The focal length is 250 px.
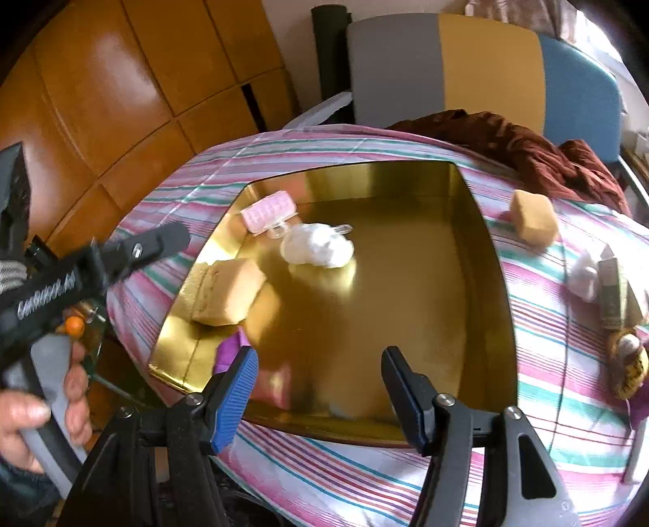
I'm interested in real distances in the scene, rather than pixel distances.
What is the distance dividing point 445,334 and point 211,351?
21.7 centimetres

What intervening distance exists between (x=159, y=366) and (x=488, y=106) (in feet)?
3.419

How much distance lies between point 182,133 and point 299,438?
1052 mm

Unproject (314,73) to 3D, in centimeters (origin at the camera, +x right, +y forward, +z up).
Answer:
(-2.3, 100.3, 114.4)

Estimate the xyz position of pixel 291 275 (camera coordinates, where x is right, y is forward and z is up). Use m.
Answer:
(-0.028, 0.260, 0.007)

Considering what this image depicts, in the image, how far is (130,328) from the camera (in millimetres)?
288

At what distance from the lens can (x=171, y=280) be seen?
0.320 metres

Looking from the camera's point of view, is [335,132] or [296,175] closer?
[296,175]

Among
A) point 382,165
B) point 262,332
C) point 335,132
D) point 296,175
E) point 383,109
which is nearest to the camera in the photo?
point 262,332

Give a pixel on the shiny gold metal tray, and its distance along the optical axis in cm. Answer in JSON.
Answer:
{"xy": [479, 260], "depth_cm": 18.6}

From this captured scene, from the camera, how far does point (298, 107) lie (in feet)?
3.940

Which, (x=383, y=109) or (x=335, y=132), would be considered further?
(x=383, y=109)

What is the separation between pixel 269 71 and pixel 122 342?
1365 millimetres

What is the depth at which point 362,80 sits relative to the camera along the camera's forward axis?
0.729 meters

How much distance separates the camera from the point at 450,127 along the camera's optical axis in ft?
1.167

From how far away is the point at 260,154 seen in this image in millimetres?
512

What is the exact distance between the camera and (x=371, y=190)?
0.971 feet

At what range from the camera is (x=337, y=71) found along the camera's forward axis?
78.1 centimetres
